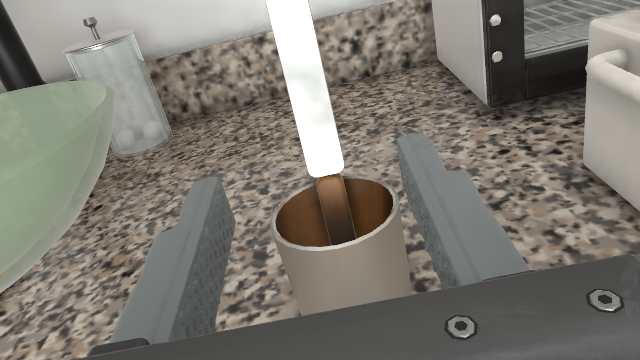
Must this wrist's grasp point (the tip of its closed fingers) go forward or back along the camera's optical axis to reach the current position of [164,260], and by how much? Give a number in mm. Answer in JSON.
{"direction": "back", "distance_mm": 41}

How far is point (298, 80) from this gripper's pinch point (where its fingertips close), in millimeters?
108

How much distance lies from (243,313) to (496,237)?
25.6 centimetres

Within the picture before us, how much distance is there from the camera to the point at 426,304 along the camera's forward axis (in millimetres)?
75

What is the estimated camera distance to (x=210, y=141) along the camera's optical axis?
637 millimetres

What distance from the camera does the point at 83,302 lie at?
382mm

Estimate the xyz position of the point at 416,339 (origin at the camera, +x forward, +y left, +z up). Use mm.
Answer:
(69, -14, -23)

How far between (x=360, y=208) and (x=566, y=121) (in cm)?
28.5

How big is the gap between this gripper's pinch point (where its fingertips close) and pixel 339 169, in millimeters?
110

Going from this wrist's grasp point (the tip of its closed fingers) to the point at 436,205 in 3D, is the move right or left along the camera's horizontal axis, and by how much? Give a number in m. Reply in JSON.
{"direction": "right", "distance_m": 0.032}

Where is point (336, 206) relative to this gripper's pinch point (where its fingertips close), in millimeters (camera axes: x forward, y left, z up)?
(112, -12, -15)

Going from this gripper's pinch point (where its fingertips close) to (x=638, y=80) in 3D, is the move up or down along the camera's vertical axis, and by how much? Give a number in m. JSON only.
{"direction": "up", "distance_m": 0.054}

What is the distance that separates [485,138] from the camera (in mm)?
470

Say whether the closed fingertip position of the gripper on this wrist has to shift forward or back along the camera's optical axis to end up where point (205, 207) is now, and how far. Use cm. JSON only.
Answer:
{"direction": "back", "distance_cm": 2.0}

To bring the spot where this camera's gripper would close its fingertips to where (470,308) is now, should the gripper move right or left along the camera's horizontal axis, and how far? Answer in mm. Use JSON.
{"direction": "right", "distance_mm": 26}

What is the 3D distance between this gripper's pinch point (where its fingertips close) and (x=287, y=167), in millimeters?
351

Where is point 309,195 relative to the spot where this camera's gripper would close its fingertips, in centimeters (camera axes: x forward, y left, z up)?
(12.3, 0.4, -0.9)

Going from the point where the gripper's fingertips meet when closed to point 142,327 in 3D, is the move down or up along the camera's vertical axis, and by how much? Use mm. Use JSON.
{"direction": "down", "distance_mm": 32}

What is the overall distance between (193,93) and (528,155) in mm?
500

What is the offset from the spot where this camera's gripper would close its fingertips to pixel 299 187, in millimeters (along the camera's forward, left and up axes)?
(304, 18, -7)
